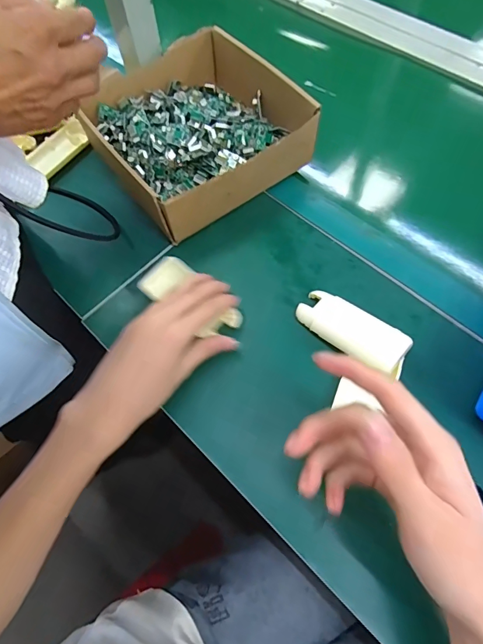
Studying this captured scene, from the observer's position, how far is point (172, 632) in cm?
40.0

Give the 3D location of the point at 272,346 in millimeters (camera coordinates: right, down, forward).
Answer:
(31, 24, 399)

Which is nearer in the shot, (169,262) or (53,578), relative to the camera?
(169,262)

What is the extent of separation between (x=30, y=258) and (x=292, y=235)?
28.3cm

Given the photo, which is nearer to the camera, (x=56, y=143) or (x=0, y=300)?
(x=0, y=300)

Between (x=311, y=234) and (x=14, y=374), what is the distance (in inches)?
12.76

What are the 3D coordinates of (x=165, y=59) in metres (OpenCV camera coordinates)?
(-0.092, -0.320, 0.486)

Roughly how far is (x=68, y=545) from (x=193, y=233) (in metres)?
0.911

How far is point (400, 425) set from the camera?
0.218 metres

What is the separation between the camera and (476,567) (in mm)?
189

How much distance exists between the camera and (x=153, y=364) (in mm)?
319

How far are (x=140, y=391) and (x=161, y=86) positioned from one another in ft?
1.309

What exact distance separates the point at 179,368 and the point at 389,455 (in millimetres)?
190

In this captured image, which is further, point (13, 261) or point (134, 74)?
point (134, 74)

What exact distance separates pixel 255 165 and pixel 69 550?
1.007 m

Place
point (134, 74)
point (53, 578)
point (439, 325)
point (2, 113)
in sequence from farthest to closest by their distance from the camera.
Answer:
point (53, 578) → point (134, 74) → point (439, 325) → point (2, 113)

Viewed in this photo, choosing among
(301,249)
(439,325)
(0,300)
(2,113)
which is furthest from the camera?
(301,249)

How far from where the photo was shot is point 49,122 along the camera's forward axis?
11.36 inches

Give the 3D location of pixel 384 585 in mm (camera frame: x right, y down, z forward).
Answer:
(109, 200, 302)

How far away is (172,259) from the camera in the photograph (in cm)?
41.4

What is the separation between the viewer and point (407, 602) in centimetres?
29.0

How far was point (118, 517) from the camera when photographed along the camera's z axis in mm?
1031

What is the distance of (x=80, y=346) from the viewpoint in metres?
0.461
